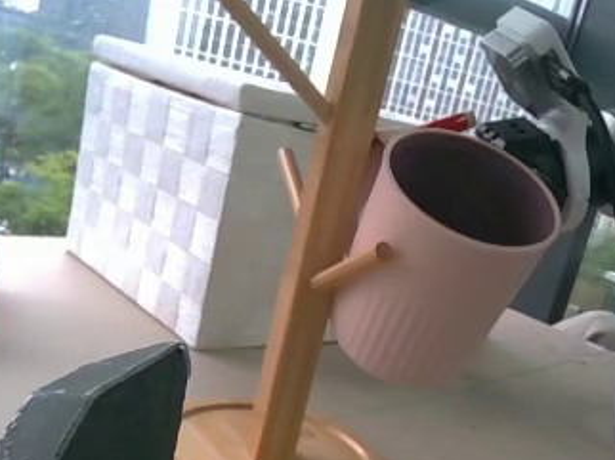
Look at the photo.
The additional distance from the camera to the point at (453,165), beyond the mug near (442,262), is 2.0 inches.
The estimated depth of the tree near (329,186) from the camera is 13.2 inches.
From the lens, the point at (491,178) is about 13.9 inches away.
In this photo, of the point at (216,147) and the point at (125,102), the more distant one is the point at (125,102).
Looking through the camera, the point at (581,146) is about 16.0 inches away.
